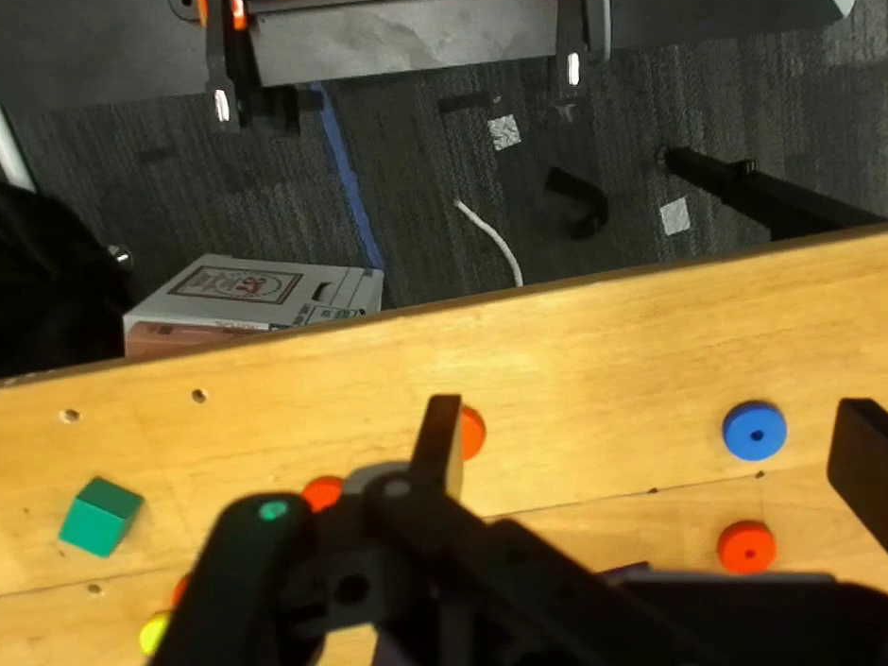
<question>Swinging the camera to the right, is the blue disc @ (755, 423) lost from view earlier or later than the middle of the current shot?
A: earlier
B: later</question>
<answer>B: later</answer>
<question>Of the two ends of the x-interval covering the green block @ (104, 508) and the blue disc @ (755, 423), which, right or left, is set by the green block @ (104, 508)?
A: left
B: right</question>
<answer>A: left</answer>
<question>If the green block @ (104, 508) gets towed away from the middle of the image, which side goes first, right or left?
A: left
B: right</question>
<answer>A: left</answer>
